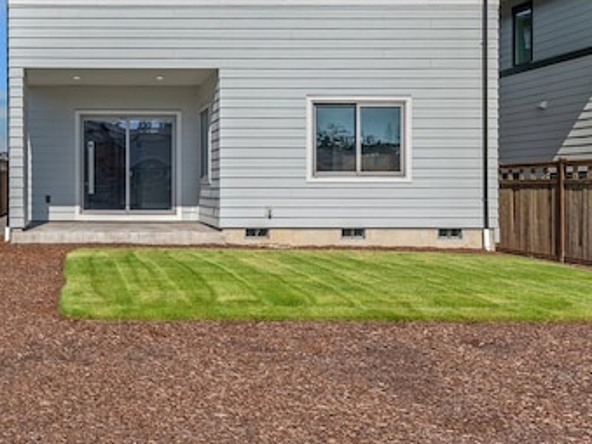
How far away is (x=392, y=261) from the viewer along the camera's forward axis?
1178cm

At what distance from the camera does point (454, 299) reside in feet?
27.4

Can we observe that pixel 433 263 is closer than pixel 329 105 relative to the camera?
Yes

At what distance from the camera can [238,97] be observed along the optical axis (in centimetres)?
1381

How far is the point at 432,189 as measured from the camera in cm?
1416

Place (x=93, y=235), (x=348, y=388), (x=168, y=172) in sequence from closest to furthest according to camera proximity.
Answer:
(x=348, y=388)
(x=93, y=235)
(x=168, y=172)

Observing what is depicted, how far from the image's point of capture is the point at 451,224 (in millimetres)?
14252

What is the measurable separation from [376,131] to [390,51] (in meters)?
1.41

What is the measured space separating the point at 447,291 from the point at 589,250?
15.1 feet

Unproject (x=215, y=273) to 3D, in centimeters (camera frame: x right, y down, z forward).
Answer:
(-99, 63, 996)

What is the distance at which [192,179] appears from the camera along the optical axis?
16372 millimetres

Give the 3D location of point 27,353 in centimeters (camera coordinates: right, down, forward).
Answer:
(-199, 97, 596)

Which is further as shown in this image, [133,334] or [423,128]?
[423,128]

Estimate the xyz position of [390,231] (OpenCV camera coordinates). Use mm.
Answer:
(1633, 159, 14144)

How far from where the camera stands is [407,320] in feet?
24.4

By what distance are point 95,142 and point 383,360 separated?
11.3 metres

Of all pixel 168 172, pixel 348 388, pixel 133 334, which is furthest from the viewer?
pixel 168 172

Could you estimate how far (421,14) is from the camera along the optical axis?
1394cm

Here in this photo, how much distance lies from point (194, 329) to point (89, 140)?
9.95 meters

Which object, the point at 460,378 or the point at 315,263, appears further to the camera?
the point at 315,263

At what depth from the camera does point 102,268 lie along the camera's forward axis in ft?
34.1

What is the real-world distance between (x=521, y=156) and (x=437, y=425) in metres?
15.7

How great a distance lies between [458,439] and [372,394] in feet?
2.93
